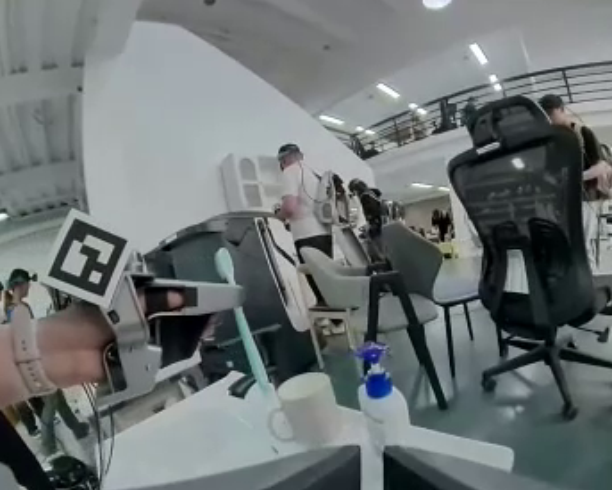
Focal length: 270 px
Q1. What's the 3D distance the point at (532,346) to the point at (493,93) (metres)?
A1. approximately 5.38 m

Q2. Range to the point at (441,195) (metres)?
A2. approximately 5.47 m

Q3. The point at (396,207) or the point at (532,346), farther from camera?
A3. the point at (396,207)

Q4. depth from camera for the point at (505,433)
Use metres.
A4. approximately 0.61 m

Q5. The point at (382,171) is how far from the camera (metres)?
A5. approximately 6.13 m

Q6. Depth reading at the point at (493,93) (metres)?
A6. approximately 4.27 m

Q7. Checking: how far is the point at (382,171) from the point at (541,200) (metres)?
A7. approximately 5.76 m

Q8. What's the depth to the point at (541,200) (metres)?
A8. approximately 0.66 m

